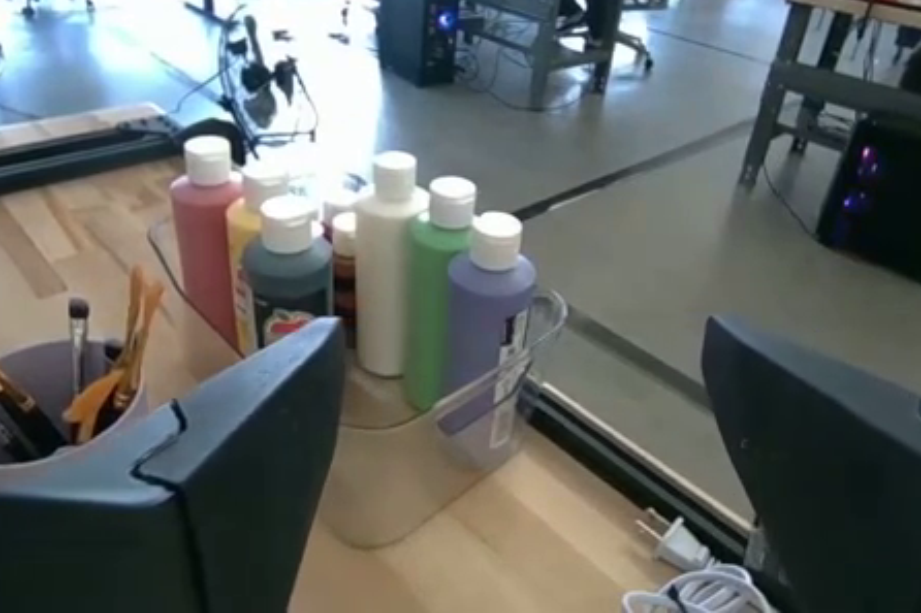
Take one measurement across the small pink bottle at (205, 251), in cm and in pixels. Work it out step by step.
Actual span: about 12.2 cm
Edge pixels: (205, 137), (205, 318)
Span in the image = 318 - 137 = 181 px
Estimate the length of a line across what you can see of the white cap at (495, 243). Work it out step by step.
Actual span: about 3.2 cm
Edge pixels: (493, 271), (498, 213)
Span in the image = sqrt((498 - 493)^2 + (271 - 213)^2) = 58 px
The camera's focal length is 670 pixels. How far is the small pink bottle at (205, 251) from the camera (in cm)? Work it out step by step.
Distance from the camera = focal length * actual span / span in the image = 670 * 12.2 / 181 = 45.2 cm
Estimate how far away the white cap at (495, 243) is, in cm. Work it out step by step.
Distance from the camera = focal length * actual span / span in the image = 670 * 3.2 / 58 = 37.0 cm
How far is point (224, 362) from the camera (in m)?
0.472
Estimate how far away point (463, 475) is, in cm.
40.3
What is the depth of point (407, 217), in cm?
42.5
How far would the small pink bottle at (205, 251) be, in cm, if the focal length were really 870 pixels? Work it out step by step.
Distance from the camera = focal length * actual span / span in the image = 870 * 12.2 / 181 = 58.6 cm
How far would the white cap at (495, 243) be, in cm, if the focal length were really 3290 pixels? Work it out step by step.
Distance from the camera = focal length * actual span / span in the image = 3290 * 3.2 / 58 = 181.5 cm
